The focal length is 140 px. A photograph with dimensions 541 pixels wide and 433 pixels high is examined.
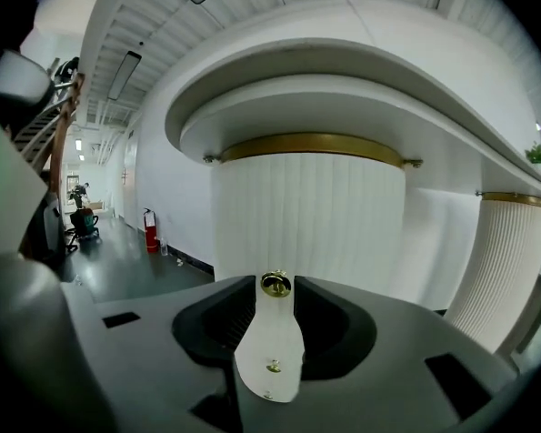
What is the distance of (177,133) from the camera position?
143 mm

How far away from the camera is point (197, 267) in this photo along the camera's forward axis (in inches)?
41.53

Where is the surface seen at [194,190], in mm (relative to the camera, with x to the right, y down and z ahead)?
(-584, -193, 959)

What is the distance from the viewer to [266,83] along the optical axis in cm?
6.7

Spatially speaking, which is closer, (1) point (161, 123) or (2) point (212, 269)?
(2) point (212, 269)

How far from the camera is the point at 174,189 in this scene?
1.073 meters

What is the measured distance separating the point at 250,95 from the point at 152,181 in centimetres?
182.9

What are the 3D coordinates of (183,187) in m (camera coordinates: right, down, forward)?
(-0.725, -0.231, 1.013)

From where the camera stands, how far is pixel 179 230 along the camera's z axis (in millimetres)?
1104

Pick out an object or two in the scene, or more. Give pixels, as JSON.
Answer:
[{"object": "brass drawer knob", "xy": [275, 286]}, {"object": "brass band", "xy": [309, 146]}]

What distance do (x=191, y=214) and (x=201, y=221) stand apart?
129 millimetres

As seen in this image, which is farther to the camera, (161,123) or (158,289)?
(161,123)

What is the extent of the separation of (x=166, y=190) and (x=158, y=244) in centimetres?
63.0

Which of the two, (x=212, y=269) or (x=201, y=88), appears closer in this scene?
(x=201, y=88)

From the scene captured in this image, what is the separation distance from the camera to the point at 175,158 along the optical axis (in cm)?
103.6

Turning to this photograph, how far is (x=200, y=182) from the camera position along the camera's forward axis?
0.921 m

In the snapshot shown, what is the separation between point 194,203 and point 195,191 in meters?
0.091

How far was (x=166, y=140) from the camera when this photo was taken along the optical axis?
3.580 ft
